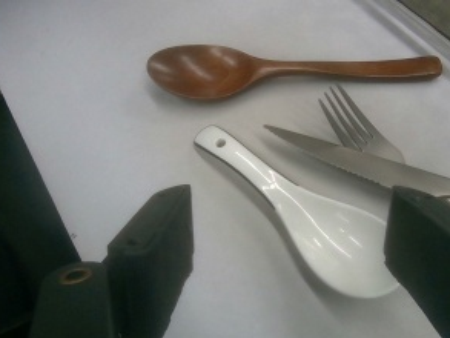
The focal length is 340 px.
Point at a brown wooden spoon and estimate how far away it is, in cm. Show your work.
Location: (203, 72)
Edges: (148, 72), (441, 72)
Size in pixels = 441 − 148 = 293 px
Real size ≈ 18.1 cm
Distance from the camera = focal length × real size ÷ size in pixels = 340 × 18.1 ÷ 293 = 21.0 cm
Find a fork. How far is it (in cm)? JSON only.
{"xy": [360, 135], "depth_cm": 19.5}
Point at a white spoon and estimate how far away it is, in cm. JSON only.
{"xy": [337, 232], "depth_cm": 16.9}
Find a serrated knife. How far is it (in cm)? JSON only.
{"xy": [384, 172], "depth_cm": 18.1}
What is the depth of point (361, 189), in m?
0.188
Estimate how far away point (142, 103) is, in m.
0.214
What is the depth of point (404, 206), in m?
0.090
